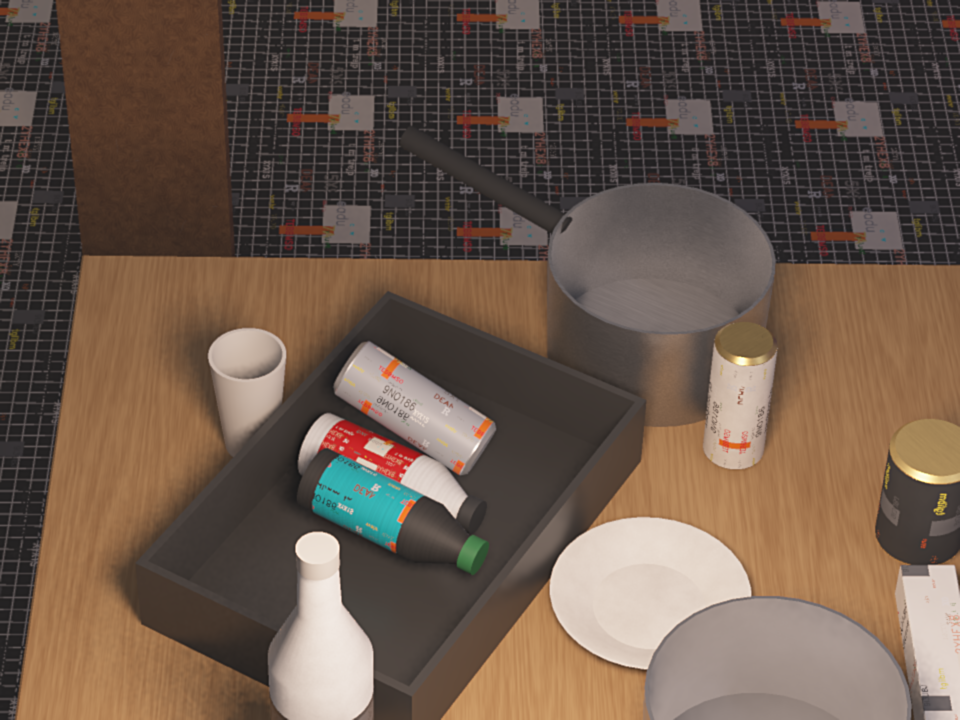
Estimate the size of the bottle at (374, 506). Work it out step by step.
Real size ≈ 16.5 cm
Endpoints: (305, 472), (483, 560)
Apparent size = √((483 − 305)² + (560 − 472)²) = 199 px
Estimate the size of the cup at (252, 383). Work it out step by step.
Real size ≈ 8.5 cm
Endpoints: (242, 329), (261, 426)
Apparent size = √((261 − 242)² + (426 − 329)²) = 99 px
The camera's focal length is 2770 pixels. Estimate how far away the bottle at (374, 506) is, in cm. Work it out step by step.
Distance = focal length × real size / apparent size = 2770 × 16.5 / 199 = 229.7 cm
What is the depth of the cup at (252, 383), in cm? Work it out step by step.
Distance = focal length × real size / apparent size = 2770 × 8.5 / 99 = 237.8 cm
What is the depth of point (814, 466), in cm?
240.9
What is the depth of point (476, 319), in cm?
253.5
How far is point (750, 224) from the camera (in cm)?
247.1
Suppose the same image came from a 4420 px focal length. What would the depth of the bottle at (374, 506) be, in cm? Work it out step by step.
Distance = focal length × real size / apparent size = 4420 × 16.5 / 199 = 366.5 cm
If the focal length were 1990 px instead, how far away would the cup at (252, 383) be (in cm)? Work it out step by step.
Distance = focal length × real size / apparent size = 1990 × 8.5 / 99 = 170.9 cm
